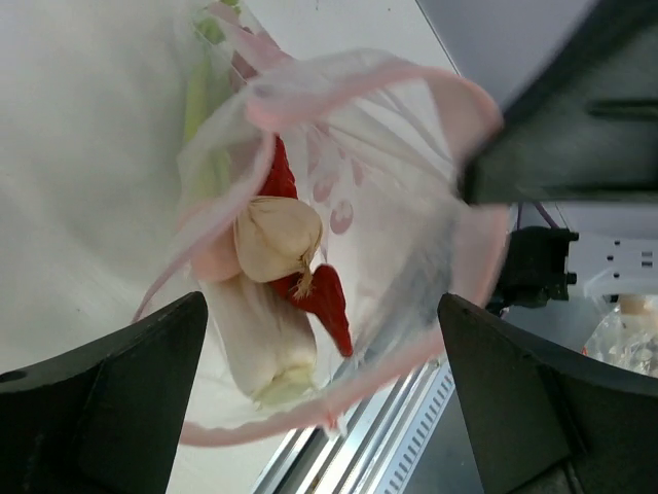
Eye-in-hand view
I'd like the distance from the camera to point column 17, row 360. Use centimeters. Answer in JSON.
Answer:
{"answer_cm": 27.3}
I'd like the distance from the camera to point column 543, row 90. Use centimeters. Answer in JSON.
Answer:
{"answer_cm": 10.4}
I'd like the distance from the camera to point column 169, row 252. Use centimeters. Answer in JSON.
Answer:
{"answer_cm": 33.9}
I'd like the distance from the camera to point column 406, row 464. Use centimeters. Answer in JSON.
Answer:
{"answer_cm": 46.6}
I'd like the distance from the camera to point column 165, row 122. Use centimeters. Answer in JSON.
Answer:
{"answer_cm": 34.7}
